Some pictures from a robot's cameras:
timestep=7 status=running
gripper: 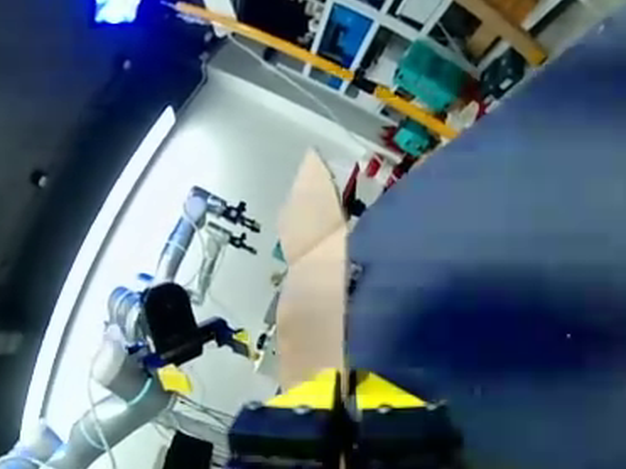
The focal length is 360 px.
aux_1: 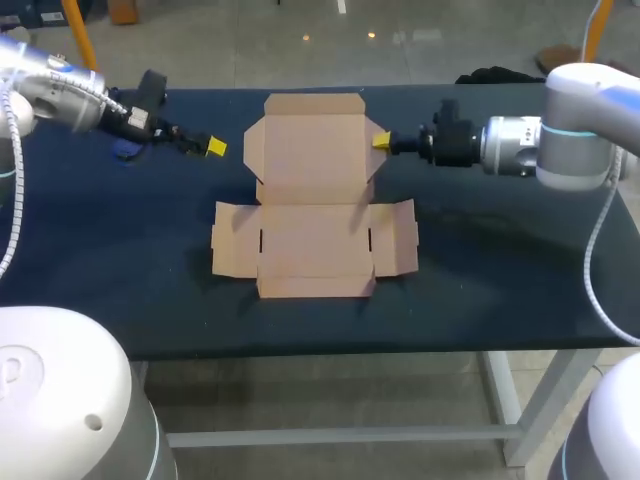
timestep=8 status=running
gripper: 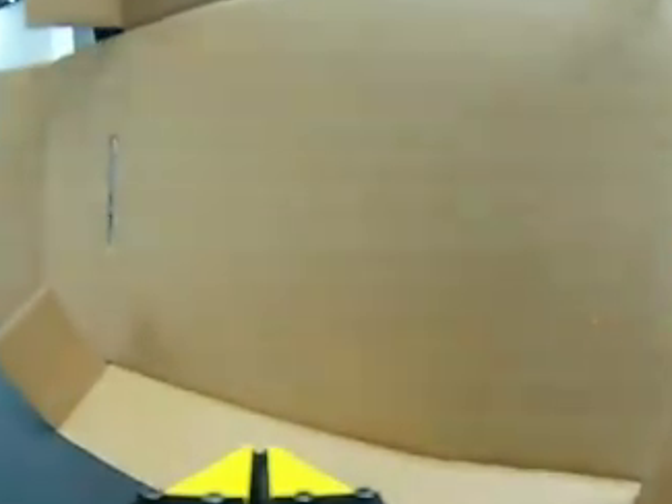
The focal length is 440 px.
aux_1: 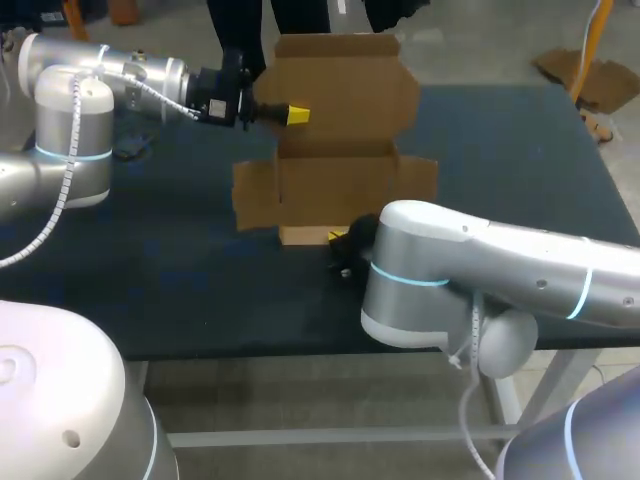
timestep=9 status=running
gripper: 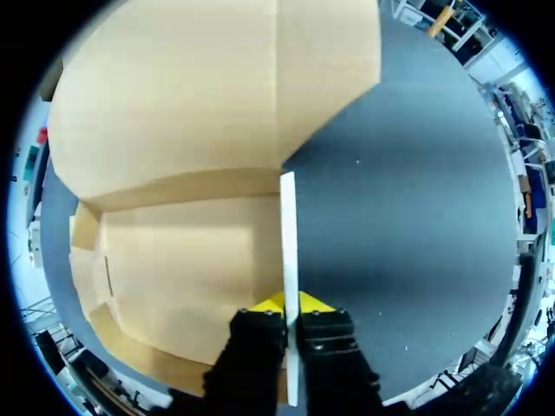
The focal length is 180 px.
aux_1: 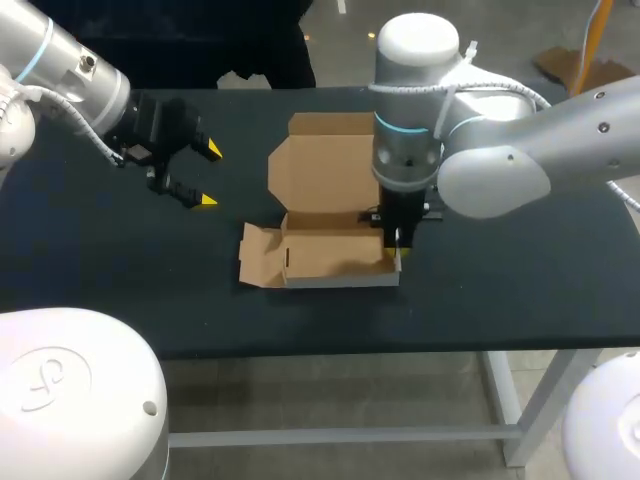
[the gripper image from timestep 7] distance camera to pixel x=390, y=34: 2.71 meters
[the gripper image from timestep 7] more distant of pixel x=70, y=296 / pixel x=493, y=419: pixel x=70, y=296
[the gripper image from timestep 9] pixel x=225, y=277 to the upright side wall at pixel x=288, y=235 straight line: 0.07 meters
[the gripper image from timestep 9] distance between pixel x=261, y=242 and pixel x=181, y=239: 0.06 meters
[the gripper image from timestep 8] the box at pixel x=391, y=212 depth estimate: 0.11 meters
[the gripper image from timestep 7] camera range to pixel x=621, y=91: 0.16 meters
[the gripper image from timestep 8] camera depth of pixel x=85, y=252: 0.16 meters
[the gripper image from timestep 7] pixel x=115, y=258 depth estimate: 3.12 meters
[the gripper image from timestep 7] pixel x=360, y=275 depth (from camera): 0.62 meters
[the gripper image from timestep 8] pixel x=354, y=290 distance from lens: 0.12 meters
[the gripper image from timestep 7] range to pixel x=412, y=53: 2.38 meters
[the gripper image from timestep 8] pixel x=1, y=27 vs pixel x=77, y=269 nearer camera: pixel x=77, y=269
